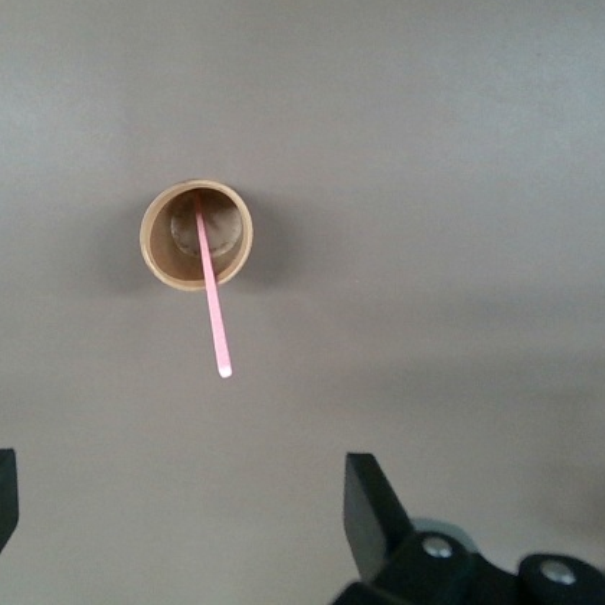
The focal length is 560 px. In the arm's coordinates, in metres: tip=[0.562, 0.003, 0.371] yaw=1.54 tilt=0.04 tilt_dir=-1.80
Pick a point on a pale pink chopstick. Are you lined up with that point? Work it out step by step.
Pale pink chopstick: at (223, 360)
Where the gripper would land: (222, 281)
Error right in the picture ≈ 0.006 m
Error up in the picture ≈ -0.020 m
Picture right, in the arm's axes = (cos(yaw), sin(yaw)) = (cos(1.54), sin(1.54)) = (0.031, 1.000)
Picture up, in the arm's axes = (-sin(yaw), cos(yaw)) = (-1.000, 0.031)
Move = error right × picture right + error up × picture up = 0.006 × (0.031, 1.000) + (-0.020) × (-1.000, 0.031) = (0.020, 0.005) m
New position = tip + move = (0.562, 0.003) + (0.020, 0.005) = (0.582, 0.008) m
Length of the move = √(0.020² + 0.005²) = 0.021 m
Lined up (within 0.02 m)? 0.021 ≥ 0.02, so no
